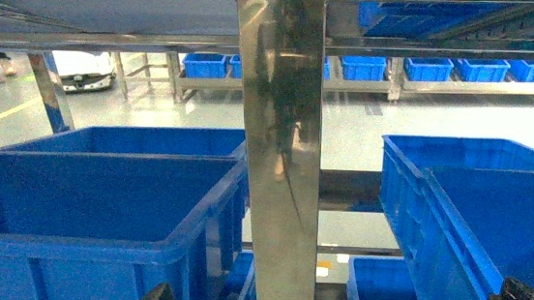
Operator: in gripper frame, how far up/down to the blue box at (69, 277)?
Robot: Down 0.174 m
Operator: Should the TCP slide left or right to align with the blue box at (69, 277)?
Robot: Left
